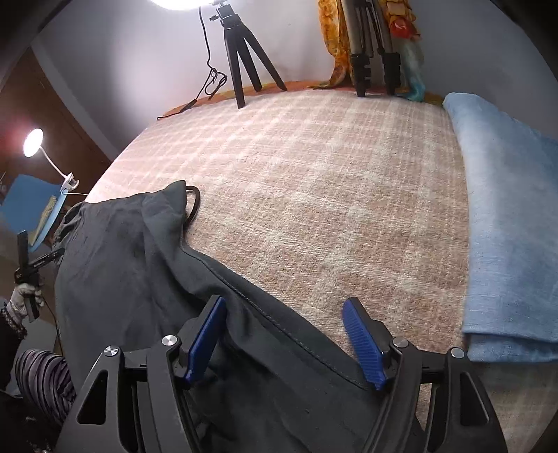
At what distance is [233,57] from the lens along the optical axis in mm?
251

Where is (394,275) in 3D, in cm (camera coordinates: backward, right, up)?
(-11.8, 7.0, -2.2)

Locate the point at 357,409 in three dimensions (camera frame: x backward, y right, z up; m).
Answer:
(-0.079, 0.039, -0.085)

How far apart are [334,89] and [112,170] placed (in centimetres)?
57.4

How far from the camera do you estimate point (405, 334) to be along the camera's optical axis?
9.9 cm

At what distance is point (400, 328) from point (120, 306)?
0.745 feet

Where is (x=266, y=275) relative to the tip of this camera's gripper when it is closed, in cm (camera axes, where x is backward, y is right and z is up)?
(-1.5, -1.0, 1.3)

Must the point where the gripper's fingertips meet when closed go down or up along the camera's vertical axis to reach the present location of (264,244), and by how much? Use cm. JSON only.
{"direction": "up", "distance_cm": 3.4}

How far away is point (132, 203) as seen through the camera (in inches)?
9.36

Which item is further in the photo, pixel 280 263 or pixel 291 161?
pixel 291 161

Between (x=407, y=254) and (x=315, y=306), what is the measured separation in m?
0.068

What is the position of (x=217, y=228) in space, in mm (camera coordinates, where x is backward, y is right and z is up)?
(-180, -54, 10)

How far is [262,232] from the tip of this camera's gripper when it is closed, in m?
0.056

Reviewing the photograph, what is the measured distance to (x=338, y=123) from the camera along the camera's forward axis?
21.2 cm

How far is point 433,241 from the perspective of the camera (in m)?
0.119

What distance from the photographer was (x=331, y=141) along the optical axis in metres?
0.197

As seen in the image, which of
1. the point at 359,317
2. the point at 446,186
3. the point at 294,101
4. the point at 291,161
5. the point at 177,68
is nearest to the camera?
the point at 359,317

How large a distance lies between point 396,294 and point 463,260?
2.26 inches

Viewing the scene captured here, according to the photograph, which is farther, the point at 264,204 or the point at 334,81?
the point at 334,81

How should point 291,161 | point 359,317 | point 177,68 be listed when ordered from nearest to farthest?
1. point 359,317
2. point 291,161
3. point 177,68

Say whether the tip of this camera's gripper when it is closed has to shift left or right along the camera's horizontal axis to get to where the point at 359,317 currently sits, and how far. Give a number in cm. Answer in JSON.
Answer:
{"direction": "right", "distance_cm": 3.5}

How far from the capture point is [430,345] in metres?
0.090

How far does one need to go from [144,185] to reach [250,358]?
30.2 cm

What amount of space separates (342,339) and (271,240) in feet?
0.277

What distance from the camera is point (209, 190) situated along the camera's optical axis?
21.1 centimetres

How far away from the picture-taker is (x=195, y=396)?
10.0cm

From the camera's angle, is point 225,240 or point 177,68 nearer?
point 225,240
